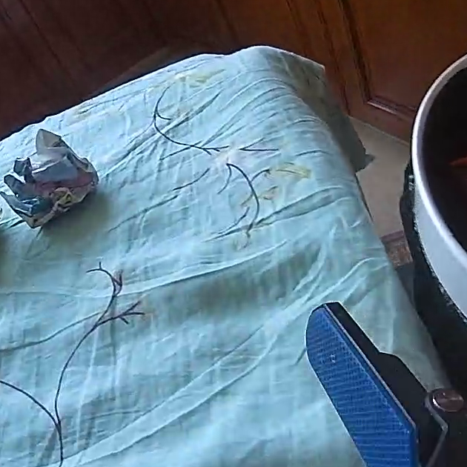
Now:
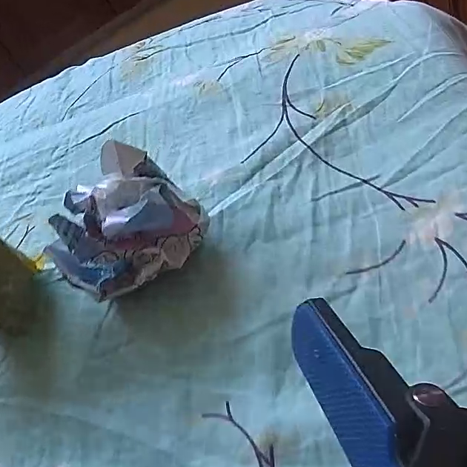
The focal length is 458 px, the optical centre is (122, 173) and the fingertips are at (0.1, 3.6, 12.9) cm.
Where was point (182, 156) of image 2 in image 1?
[91, 152]
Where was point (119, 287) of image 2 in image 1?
[43, 213]
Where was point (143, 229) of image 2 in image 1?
[58, 179]
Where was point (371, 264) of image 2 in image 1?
[187, 183]
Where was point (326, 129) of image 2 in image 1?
[175, 124]
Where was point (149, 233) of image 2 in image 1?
[62, 183]
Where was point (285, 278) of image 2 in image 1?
[138, 199]
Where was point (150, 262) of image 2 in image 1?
[62, 196]
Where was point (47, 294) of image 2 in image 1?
[1, 237]
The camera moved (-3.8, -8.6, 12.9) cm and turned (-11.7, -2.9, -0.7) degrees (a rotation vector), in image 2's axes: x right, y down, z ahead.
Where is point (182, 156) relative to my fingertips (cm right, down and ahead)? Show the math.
Same point in image 1: (91, 152)
Lens distortion: small
With the camera's turn undone = (91, 152) rotated by (11.7, 2.9, 0.7) degrees = (115, 56)
Parallax in y = 56 − 156 = -100 px
Pixels from centre = 56 − 173 = -117 px
Depth = (focal length × move down − pixels from centre × move ahead) ÷ parallax = (458 × (-8.6) − (-117) × 12.9) ÷ (-100) = (-3938.8 − (-1509.3)) ÷ (-100) = -2429.5 ÷ (-100) = 24.3 cm
Right of the camera = (x − centre x) × depth ÷ focal length = (182 − 122) × 24.3 ÷ 458 = 3.2 cm
Down from the camera = (y − centre y) × depth ÷ focal length = (156 − 173) × 24.3 ÷ 458 = -0.9 cm
Offset = (right, down, depth) − fingertips = (3.2, -0.9, 24.3) − (0.1, 3.6, 12.9) = (3.1, -4.5, 11.4) cm
Between the fingers? no
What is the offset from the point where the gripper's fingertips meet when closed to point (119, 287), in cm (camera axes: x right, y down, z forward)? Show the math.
Same point in image 1: (43, 213)
Lens distortion: small
With the camera's turn undone = (43, 213) rotated by (11.7, 2.9, 0.7) degrees = (67, 118)
Parallax in y = 118 − 287 = -169 px
Pixels from centre = 118 − 173 = -55 px
Depth = (focal length × move down − pixels from centre × move ahead) ÷ parallax = (458 × (-8.6) − (-55) × 12.9) ÷ (-169) = (-3938.8 − (-709.5)) ÷ (-169) = -3229.3 ÷ (-169) = 19.1 cm
Right of the camera = (x − centre x) × depth ÷ focal length = (119 − 122) × 19.1 ÷ 458 = -0.1 cm
Down from the camera = (y − centre y) × depth ÷ focal length = (287 − 173) × 19.1 ÷ 458 = 4.8 cm
Offset = (right, down, depth) − fingertips = (-0.1, 4.8, 19.1) − (0.1, 3.6, 12.9) = (-0.2, 1.2, 6.2) cm
Between the fingers? no
